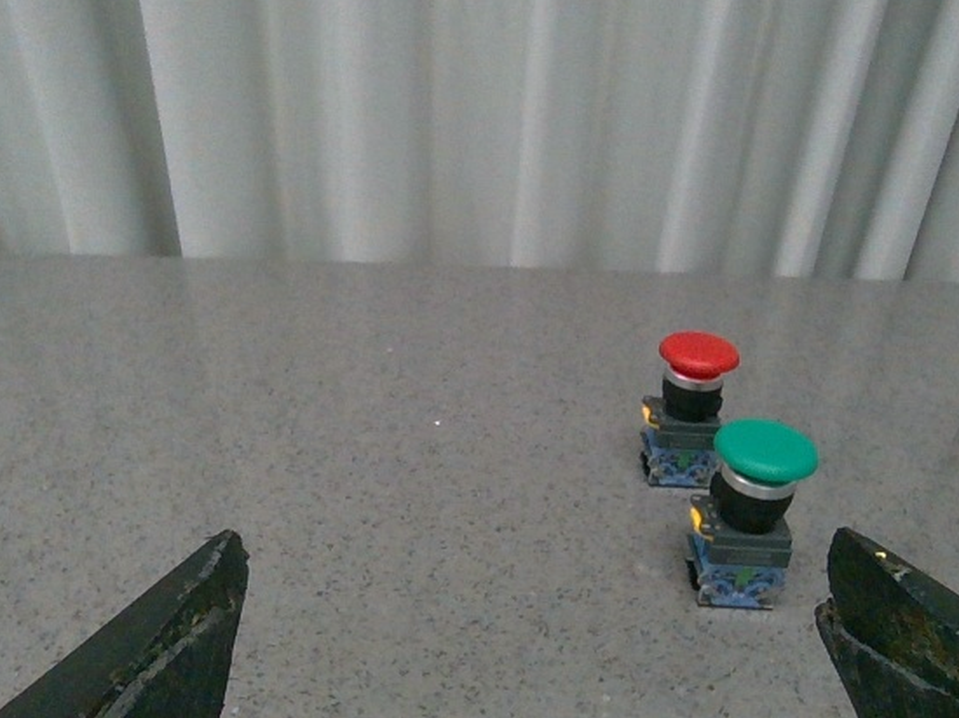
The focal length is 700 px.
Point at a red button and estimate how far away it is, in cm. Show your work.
Pixel: (694, 354)
Endpoints: (661, 355), (738, 355)
Apparent size = 738 - 661 = 77 px
Real size ≈ 3.6 cm
Depth = focal length · real size / apparent size = 700 · 3.6 / 77 = 32.7 cm
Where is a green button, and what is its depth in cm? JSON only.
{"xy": [764, 450], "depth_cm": 26.0}
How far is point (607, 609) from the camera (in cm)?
29.3
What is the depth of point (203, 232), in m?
0.67
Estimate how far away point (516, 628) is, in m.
0.28
